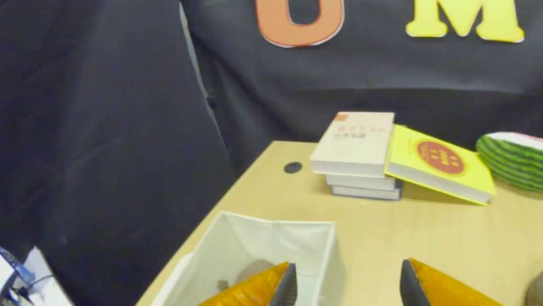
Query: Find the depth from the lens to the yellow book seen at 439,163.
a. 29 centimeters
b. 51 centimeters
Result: b.
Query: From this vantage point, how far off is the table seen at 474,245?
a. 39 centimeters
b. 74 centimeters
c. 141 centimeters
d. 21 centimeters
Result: a.
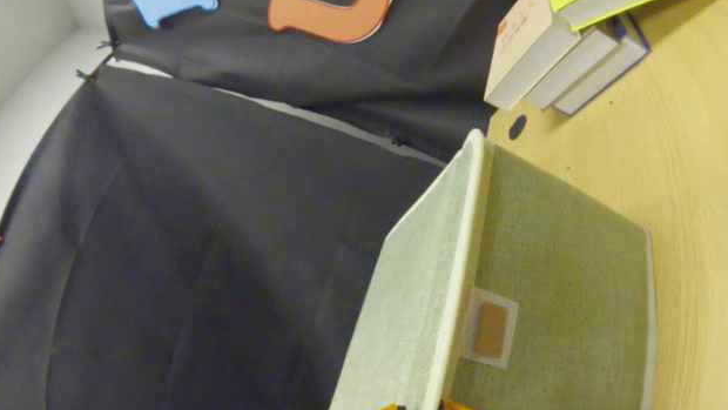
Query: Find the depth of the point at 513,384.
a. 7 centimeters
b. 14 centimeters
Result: b.
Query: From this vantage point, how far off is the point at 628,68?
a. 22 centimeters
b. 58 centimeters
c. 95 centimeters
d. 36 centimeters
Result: d.
